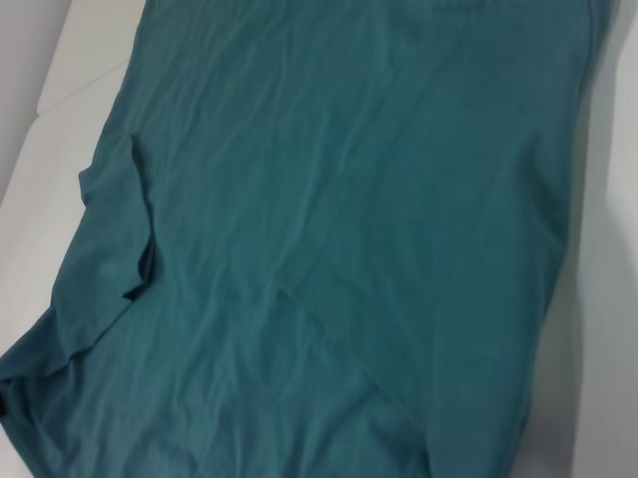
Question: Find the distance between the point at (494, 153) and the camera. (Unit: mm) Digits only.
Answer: 268

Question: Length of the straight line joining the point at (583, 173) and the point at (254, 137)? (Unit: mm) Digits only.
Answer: 223

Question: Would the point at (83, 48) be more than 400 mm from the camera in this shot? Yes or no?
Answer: Yes

